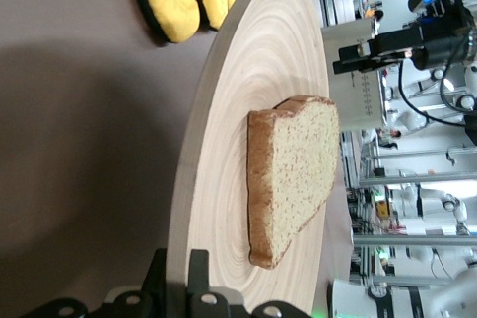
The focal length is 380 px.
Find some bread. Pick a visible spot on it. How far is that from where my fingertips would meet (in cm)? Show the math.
Where the fingertips would meet: pixel (180, 286), depth ~ 16.4 cm
Bread: pixel (294, 137), depth ~ 27.3 cm
Ahead = object depth - fingertip depth = 27.3 - 16.4 = 10.9 cm
Right of the fingertips ~ 7.5 cm
Down from the fingertips ~ -6.6 cm
Distance = sqrt(ahead**2 + right**2 + down**2) = sqrt(10.9**2 + 7.5**2 + (-6.6)**2) = 14.8 cm
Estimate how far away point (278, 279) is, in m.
0.31
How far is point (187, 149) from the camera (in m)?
0.14
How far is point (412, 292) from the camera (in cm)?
93.5
